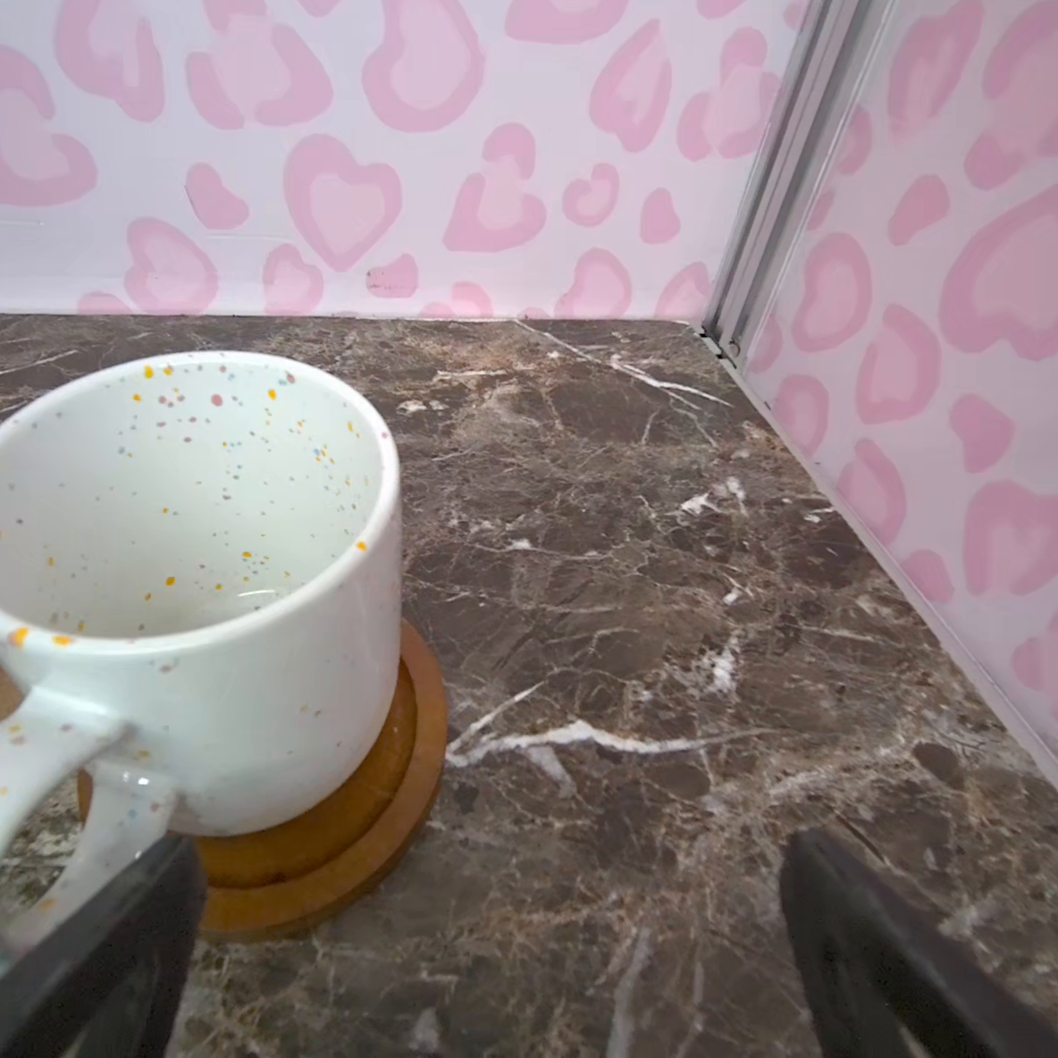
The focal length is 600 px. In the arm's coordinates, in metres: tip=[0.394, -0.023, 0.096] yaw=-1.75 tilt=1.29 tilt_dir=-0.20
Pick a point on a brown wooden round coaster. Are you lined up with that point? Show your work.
Brown wooden round coaster: pixel (289, 873)
Going straight down, the gripper lands at: (457, 1004)
Offset right in the image ~ -0.046 m
Offset up in the image ~ 0.023 m
Image right, in the arm's axes = (cos(yaw), sin(yaw)) = (cos(-1.75), sin(-1.75)) = (-0.178, -0.984)
Image up, in the arm's axes = (-sin(yaw), cos(yaw)) = (0.984, -0.178)
Move = offset right * image right + offset up * image up = -0.046 * (-0.178, -0.984) + 0.023 * (0.984, -0.178) = (0.031, 0.041) m
Target = tip + move = (0.394, -0.023) + (0.031, 0.041) = (0.425, 0.018) m
Distance to move = sqrt(0.031**2 + 0.041**2) = 0.051 m
Lined up (within 0.02 m)? 0.051 >= 0.02, so no
